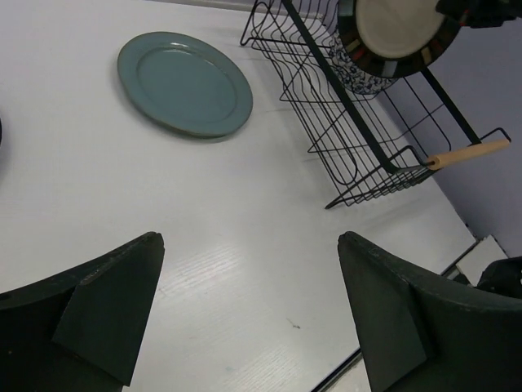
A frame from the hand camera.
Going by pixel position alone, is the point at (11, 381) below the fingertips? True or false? True.
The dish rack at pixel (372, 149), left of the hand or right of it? Right.
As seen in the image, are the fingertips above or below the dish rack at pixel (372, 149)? Below.
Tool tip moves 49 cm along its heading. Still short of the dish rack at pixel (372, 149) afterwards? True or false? False.
